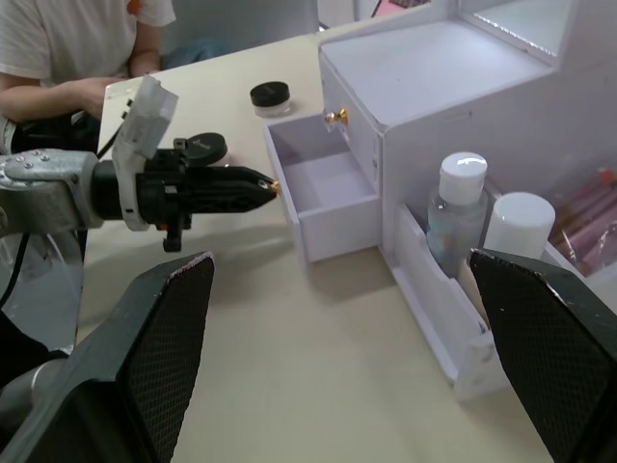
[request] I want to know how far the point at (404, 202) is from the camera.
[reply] 26.3 centimetres
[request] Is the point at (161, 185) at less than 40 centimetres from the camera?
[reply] yes
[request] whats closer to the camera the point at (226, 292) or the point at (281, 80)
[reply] the point at (226, 292)
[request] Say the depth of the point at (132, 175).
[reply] 28.0 centimetres
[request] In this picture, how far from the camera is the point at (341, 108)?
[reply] 30.6 centimetres
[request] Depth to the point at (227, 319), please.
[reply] 28.6 centimetres
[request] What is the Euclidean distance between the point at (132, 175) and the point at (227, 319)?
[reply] 12.9 centimetres
